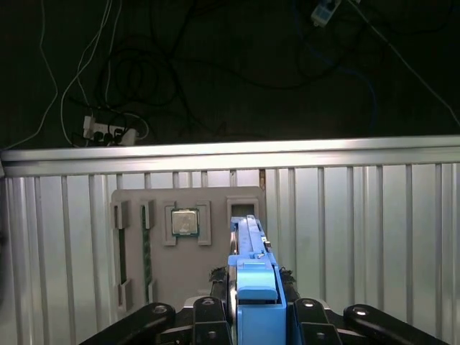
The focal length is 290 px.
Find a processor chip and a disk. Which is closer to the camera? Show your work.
Processor chip: pixel (185, 223), depth ≈ 37.4 cm
Disk: pixel (253, 248), depth ≈ 16.0 cm
Comparison: 16.0 < 37.4
Answer: disk
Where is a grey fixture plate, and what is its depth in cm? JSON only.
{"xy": [178, 272], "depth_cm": 38.9}
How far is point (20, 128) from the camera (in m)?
1.25
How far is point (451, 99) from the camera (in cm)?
118.4
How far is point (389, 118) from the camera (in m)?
1.20
